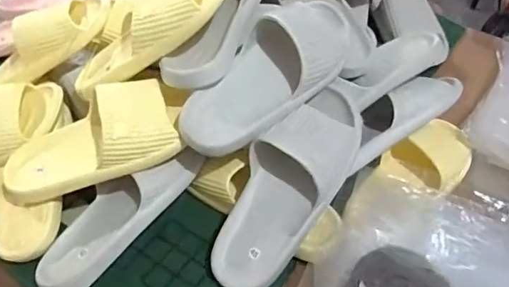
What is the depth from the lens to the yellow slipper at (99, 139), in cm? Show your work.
Opposite edges: (4, 166), (180, 110)
Actual span across the line of sight ≈ 22.7 cm
Span in the image = √((180 - 4)² + (166 - 110)²) = 185 px
Focal length ≈ 490 px
Distance from the camera = focal length × actual span / span in the image = 490 × 22.7 / 185 = 60.1 cm
